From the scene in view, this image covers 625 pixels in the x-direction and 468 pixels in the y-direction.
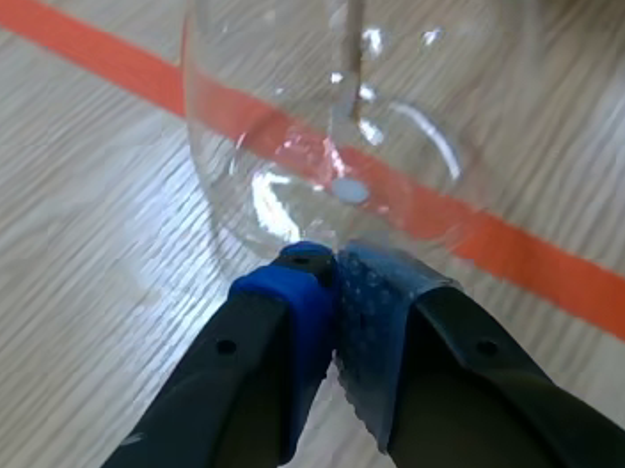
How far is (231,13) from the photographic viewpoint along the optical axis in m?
0.16

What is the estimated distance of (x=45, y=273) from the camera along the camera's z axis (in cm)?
21.0

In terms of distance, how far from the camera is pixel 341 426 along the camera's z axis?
18.3 centimetres

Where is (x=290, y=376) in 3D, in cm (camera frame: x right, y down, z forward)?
(-0.4, 2.5, 12.0)

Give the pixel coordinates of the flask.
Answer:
[363, 71]

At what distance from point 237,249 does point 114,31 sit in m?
0.12

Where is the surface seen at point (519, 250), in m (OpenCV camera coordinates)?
(0.062, 0.005, 0.214)

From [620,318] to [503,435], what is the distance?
0.419ft

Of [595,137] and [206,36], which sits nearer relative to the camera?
[206,36]

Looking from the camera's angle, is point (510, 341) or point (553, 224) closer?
point (510, 341)

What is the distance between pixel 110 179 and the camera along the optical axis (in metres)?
0.23

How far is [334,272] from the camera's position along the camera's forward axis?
135mm

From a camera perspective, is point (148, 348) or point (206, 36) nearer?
point (206, 36)

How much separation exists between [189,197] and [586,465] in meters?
0.17

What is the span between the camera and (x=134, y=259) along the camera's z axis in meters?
0.21

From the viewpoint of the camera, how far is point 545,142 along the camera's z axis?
0.24 meters

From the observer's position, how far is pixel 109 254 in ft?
0.70

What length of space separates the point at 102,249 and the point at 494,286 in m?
0.12
